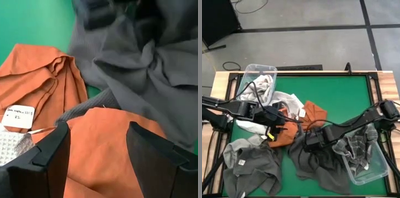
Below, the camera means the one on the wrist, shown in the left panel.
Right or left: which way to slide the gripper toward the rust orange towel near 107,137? Right
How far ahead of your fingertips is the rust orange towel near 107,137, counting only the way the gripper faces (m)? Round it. 0.07 m
